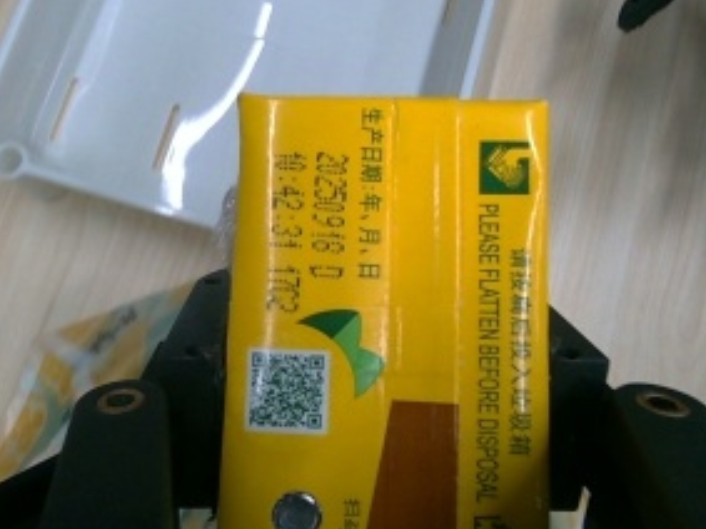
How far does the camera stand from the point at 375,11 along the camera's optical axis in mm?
287

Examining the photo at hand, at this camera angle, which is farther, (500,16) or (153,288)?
(500,16)

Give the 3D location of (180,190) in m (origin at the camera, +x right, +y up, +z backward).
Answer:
(-0.086, 0.037, -0.264)

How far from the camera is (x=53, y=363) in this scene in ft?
0.688

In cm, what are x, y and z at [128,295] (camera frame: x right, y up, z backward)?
(-10.9, -1.5, -25.3)

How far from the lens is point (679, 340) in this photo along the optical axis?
10.58 inches

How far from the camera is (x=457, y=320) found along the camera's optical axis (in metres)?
0.069

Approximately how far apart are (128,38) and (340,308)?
27.0cm

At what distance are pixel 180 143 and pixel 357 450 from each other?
0.237 metres

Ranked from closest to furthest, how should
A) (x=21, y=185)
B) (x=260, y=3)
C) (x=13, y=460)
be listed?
(x=13, y=460), (x=21, y=185), (x=260, y=3)

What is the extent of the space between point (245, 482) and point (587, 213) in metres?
0.253

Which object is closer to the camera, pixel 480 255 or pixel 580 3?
pixel 480 255

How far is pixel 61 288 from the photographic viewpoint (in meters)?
0.251

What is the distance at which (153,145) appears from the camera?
0.268m

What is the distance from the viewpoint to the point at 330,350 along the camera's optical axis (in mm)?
67

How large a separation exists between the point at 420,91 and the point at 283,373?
0.241m

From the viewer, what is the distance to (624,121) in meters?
0.286

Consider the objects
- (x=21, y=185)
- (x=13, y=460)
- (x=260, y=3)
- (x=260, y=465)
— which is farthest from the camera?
(x=260, y=3)

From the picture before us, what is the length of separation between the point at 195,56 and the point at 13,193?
0.115 m

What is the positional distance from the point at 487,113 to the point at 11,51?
250mm

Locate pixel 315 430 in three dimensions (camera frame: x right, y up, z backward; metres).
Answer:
(-0.005, -0.020, -0.065)

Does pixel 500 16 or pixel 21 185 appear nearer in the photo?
pixel 21 185

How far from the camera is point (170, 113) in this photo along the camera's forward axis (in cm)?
27.1
